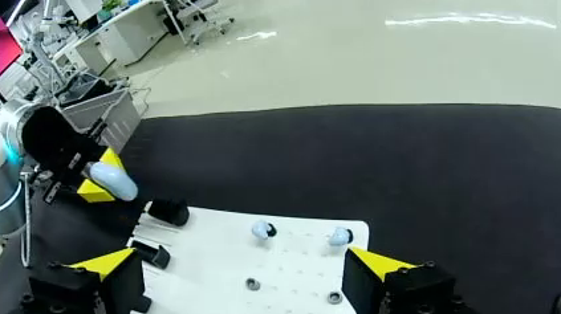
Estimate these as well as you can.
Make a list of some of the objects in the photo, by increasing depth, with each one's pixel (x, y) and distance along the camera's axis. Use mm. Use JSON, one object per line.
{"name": "light blue plastic part", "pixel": [341, 236], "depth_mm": 224}
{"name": "light blue plastic part", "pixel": [114, 180], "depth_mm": 259}
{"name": "light blue plastic part", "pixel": [260, 229], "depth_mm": 264}
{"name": "white cabinet", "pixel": [126, 39], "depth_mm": 3373}
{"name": "white cabinet", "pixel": [88, 54], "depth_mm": 3575}

